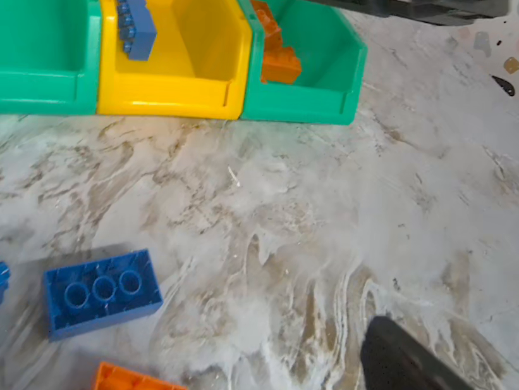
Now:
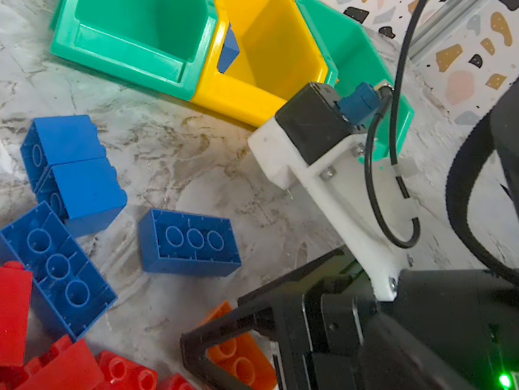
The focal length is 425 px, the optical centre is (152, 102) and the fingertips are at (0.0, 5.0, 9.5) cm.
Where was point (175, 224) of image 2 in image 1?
[79, 278]
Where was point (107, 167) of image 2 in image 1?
out of view
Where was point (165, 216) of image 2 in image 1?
[64, 273]
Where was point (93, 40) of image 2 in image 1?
out of view
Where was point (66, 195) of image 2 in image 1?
out of view
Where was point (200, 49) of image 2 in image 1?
[89, 55]
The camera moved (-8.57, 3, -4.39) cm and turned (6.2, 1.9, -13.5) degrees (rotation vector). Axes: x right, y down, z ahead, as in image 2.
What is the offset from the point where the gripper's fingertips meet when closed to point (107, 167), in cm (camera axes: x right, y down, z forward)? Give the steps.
Same point in image 1: out of view, so can't triangulate
Depth ≈ 25.3 cm
Right of the camera ≈ -2.7 cm
Down from the camera ≈ 3.6 cm
From the fingertips = (right, down, depth) - fingertips = (-2.7, 3.6, 25.3) - (0.0, 5.0, 9.5) = (-2.7, -1.4, 15.8) cm
Would closing now pinch that exact spot? no
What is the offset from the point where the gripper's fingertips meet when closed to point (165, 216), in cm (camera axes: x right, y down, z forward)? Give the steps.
Same point in image 1: (64, 273)
Lens distortion: small
Without the rotation = (64, 273) rotated by (-6.2, -1.9, 13.5) degrees = (-1, 301)
Disparity in x = -1 - 165 = -166 px
Pixels from centre = -1 - 152 = -153 px
Depth = (focal length * move right - pixels from centre * move ahead) / disparity = (425 * (-8.57) - (-153) * (-4.39)) / (-166) = (-3642.25 - 671.67) / (-166) = -4313.92 / (-166) = 26.0 cm
Right of the camera ≈ 0.8 cm
Down from the camera ≈ 6.5 cm
From the fingertips = (right, down, depth) - fingertips = (0.8, 6.5, 26.0) - (0.0, 5.0, 9.5) = (0.8, 1.5, 16.5) cm
Would closing now pinch that exact spot? no
